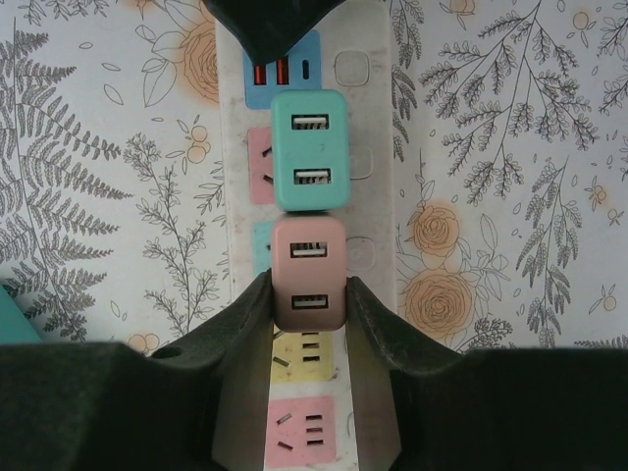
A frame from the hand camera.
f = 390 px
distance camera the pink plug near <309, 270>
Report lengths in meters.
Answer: Approximately 0.132 m.
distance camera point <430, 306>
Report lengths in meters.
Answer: Approximately 0.216 m.
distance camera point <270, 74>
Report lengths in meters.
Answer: Approximately 0.169 m.
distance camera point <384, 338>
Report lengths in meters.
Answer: Approximately 0.085 m.
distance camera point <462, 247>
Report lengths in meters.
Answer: Approximately 0.215 m.
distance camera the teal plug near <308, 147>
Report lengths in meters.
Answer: Approximately 0.129 m.
